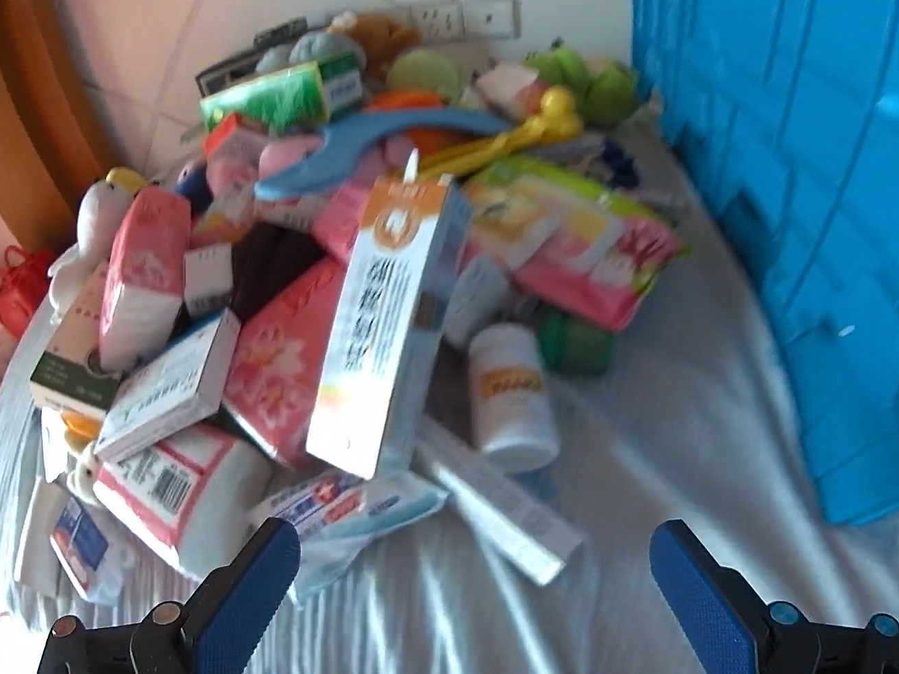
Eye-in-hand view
Question: Suppose this photo were printed on window glass so it reads correctly from indoors. Seen from indoors, is the white bottle at x=512, y=397 to the right or left of the wipes pack?
Answer: right

Question: Seen by the camera, which item is not farther left, the white bottle at x=512, y=397 or the wipes pack?
Answer: the white bottle

